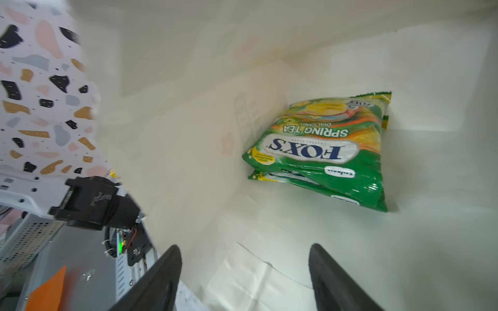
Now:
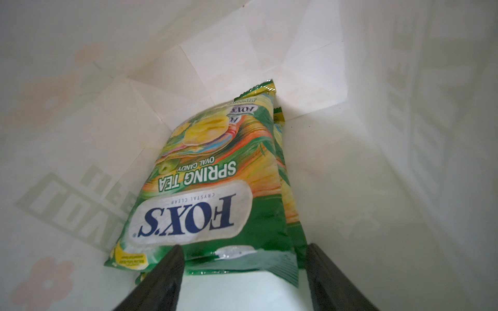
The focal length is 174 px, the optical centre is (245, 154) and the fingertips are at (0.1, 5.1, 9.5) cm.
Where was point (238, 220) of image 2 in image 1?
[345, 157]
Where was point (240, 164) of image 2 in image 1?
[352, 132]
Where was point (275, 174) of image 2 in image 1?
[379, 144]
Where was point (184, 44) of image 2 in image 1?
[334, 46]
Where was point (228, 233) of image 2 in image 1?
[335, 161]
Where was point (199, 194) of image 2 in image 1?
[314, 141]
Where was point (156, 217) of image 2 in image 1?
[280, 143]
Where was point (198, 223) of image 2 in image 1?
[311, 154]
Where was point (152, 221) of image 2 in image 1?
[277, 144]
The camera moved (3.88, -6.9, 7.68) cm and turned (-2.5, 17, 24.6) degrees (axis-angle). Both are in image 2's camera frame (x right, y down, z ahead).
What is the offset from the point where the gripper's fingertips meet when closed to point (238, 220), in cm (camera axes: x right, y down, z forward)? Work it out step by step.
Match in image 1: (345, 157)
Lens distortion: small
With the camera's turn undone = (345, 157) rotated by (2.5, -17, -24.6) degrees = (278, 122)
Disparity in y = 122 - 220 = -98 px
Pixels from centre = 122 - 154 = -32 px
Depth = (focal length * move down - pixels from centre * move ahead) / disparity = (174 * (-6.9) - (-32) * 7.68) / (-98) = (-1200.6 - (-245.76)) / (-98) = -954.84 / (-98) = 9.7 cm
Right of the camera ≈ -0.4 cm
Down from the camera ≈ 3.4 cm
From the fingertips = (right, down, depth) - fingertips = (-0.4, 3.4, 9.7) - (0.1, 5.1, 9.5) = (-0.5, -1.7, 0.2) cm
Between the fingers? maybe
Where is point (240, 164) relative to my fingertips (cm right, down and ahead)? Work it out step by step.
Match in image 1: (352, 132)
Lens distortion: small
With the camera's turn undone = (352, 132) rotated by (2.5, -17, -24.6) degrees = (275, 99)
Disparity in y = 99 - 164 = -65 px
Pixels from centre = 99 - 154 = -55 px
Depth = (focal length * move down - pixels from centre * move ahead) / disparity = (174 * (-6.9) - (-55) * 7.68) / (-65) = (-1200.6 - (-422.4)) / (-65) = -778.2 / (-65) = 12.0 cm
Right of the camera = (x - centre x) * depth / focal length = (240 - 245) * 12.0 / 174 = -0.3 cm
Down from the camera = (y - centre y) * depth / focal length = (164 - 154) * 12.0 / 174 = 0.7 cm
From the fingertips = (right, down, depth) - fingertips = (-0.3, 0.7, 12.0) - (0.1, 5.1, 9.5) = (-0.4, -4.4, 2.5) cm
Between the fingers? no
